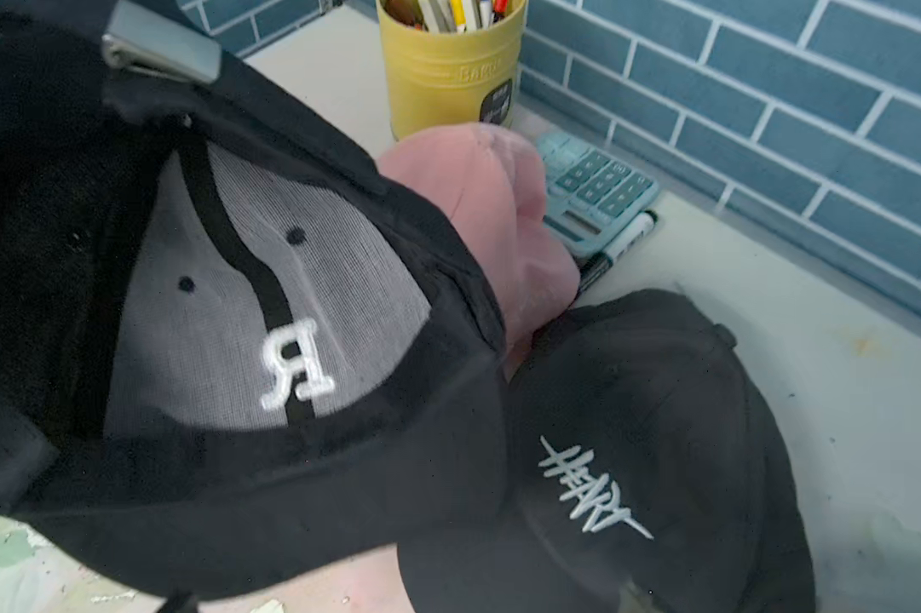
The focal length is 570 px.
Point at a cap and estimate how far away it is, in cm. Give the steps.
Location: (650, 494)
Endpoints: (411, 603), (776, 428)
Size in the image = √((776 - 411)² + (603 - 428)²) = 405 px
True size ≈ 22.6 cm
Distance = focal length · true size / size in the image = 570 · 22.6 / 405 = 31.8 cm
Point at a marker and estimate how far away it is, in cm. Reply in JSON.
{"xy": [599, 264], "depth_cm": 47.4}
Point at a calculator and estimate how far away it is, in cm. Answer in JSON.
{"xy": [599, 189], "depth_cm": 50.5}
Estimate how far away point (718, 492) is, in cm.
30.9
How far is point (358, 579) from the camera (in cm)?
36.4
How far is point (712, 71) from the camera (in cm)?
47.8
